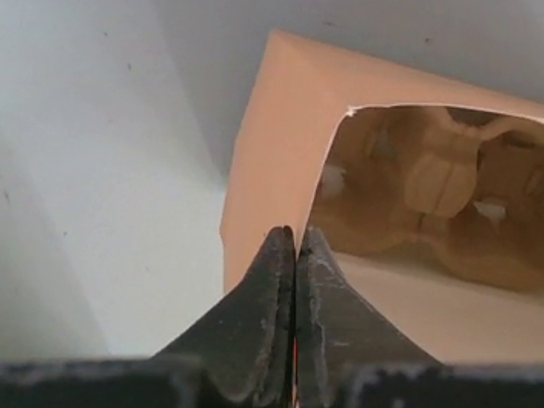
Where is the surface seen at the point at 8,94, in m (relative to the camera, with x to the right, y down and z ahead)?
(-0.161, -0.067, 0.407)

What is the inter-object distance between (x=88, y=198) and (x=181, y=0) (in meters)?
0.137

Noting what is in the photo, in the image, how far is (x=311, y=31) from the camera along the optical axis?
391 millimetres

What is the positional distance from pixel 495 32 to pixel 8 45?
0.295 meters

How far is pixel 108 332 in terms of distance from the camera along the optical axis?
445 millimetres

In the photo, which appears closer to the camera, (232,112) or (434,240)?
(434,240)

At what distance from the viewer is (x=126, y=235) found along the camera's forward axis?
427 mm

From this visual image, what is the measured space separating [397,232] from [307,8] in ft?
0.479

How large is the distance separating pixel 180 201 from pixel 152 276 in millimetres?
54

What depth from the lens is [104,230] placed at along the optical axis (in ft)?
1.401

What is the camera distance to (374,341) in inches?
3.33

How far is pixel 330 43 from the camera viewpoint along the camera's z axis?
392 mm

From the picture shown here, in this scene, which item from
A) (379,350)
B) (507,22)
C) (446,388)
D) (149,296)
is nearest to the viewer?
(446,388)

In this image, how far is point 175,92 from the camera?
403mm

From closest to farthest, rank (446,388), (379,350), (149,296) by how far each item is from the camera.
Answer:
(446,388), (379,350), (149,296)

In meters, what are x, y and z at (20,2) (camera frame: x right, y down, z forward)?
(-0.150, -0.120, 0.392)

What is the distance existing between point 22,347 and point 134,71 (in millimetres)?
199

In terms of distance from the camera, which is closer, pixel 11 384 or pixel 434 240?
pixel 11 384

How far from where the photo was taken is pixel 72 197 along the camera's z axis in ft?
1.385

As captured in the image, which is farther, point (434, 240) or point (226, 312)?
point (434, 240)

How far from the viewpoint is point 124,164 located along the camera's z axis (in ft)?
1.364

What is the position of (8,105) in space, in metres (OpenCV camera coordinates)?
(-0.161, -0.061, 0.408)

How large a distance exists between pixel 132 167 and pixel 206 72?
0.076 meters
